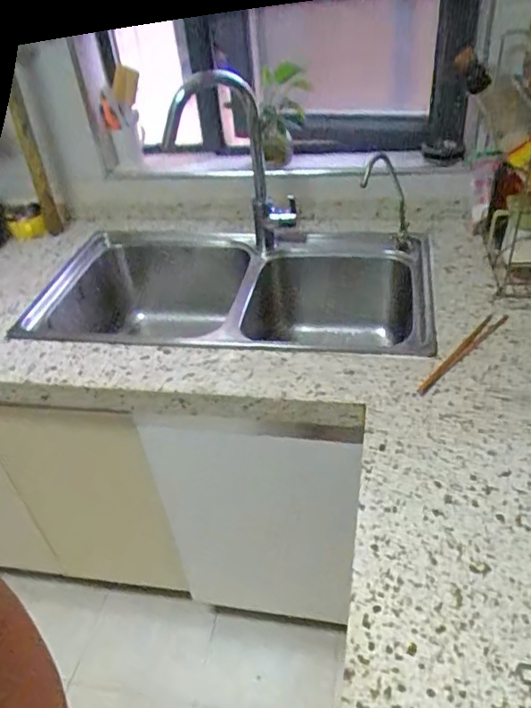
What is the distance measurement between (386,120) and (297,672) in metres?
1.21

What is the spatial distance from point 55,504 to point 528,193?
3.677 ft

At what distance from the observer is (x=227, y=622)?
1.35m

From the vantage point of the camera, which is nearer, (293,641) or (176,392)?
(176,392)

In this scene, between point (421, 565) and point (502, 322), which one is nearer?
point (421, 565)

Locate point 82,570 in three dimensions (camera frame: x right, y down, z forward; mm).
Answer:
(-424, 501, 1310)

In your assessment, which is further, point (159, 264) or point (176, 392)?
point (159, 264)

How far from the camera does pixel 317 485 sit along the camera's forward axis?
87.9 centimetres

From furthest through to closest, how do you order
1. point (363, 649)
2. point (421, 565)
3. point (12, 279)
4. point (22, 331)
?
point (12, 279) > point (22, 331) > point (421, 565) > point (363, 649)

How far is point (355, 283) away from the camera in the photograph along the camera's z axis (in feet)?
3.77

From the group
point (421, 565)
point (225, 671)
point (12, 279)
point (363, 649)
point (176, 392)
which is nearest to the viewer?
point (363, 649)

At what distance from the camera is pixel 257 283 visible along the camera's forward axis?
121.5 cm

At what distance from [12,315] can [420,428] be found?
76.8 centimetres

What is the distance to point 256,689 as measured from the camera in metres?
1.24

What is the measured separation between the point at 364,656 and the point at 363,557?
0.342 ft

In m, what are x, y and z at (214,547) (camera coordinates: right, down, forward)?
(-0.100, 0.380, 1.107)

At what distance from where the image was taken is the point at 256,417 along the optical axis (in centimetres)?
85.5

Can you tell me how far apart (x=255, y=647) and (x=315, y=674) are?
15.1 centimetres

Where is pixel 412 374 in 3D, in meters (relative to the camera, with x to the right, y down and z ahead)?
(0.218, 0.030, 0.842)

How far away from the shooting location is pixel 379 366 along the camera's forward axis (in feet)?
2.80

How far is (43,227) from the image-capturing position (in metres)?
1.27

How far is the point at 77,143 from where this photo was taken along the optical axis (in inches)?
48.76

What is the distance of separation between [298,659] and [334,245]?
91.1 cm
